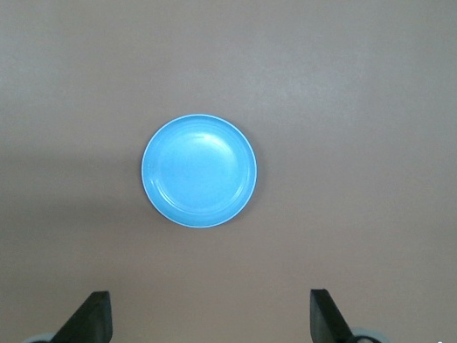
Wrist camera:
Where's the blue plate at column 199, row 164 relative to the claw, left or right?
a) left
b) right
a) left
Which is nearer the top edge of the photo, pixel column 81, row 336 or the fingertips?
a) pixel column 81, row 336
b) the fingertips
b) the fingertips
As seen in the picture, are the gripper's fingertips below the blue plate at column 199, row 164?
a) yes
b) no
a) yes
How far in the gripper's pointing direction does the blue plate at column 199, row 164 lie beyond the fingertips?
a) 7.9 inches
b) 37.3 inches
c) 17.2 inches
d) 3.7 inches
c) 17.2 inches
